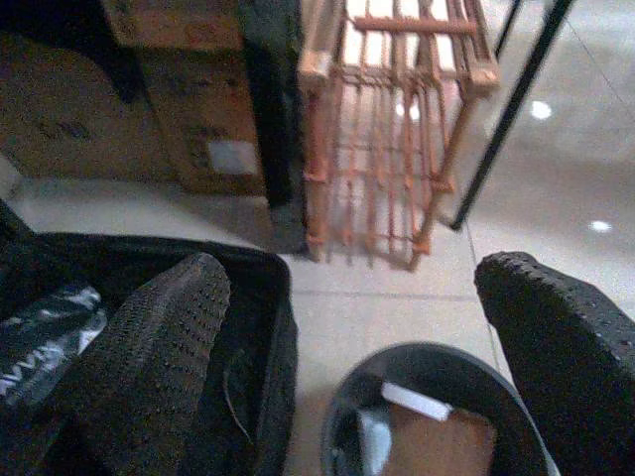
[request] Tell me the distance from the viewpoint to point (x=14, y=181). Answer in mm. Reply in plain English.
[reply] Depth: 844 mm.
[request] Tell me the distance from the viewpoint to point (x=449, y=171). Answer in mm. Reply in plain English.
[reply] Depth: 574 mm.
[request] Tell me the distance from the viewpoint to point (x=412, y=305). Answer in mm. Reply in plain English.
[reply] Depth: 739 mm.
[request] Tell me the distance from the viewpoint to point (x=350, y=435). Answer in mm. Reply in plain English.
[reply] Depth: 532 mm.
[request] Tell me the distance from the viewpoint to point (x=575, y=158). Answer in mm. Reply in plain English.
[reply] Depth: 942 mm.
